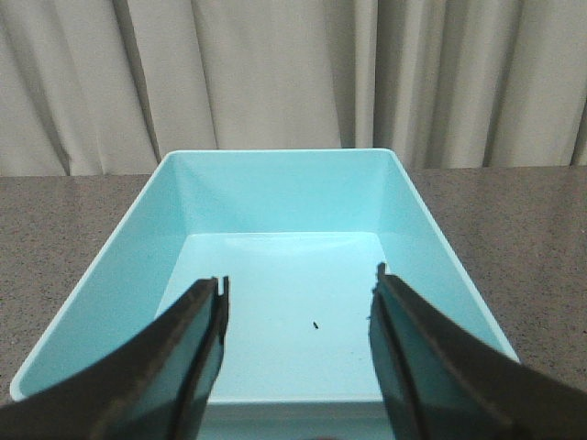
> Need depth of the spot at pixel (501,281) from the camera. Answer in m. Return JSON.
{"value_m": 0.437}
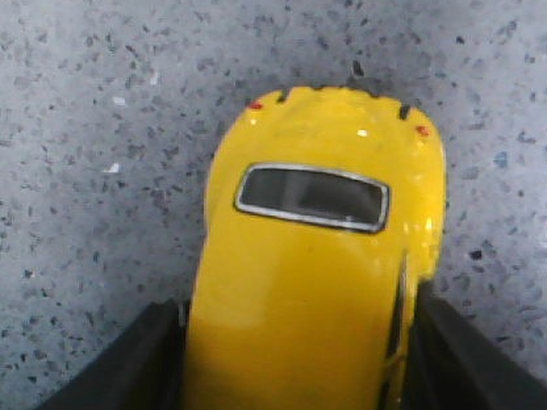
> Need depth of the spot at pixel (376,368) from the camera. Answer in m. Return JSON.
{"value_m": 0.105}
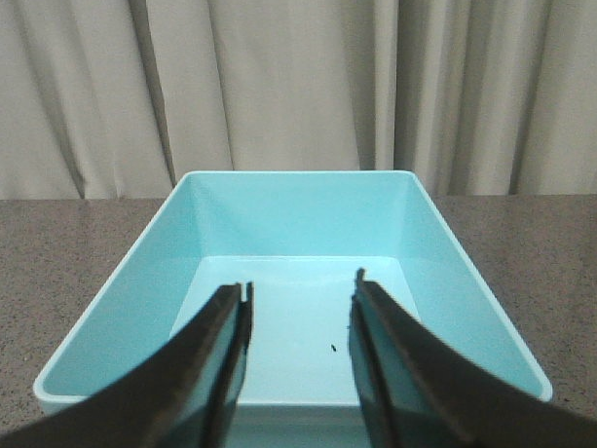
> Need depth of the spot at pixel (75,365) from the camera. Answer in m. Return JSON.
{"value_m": 0.257}
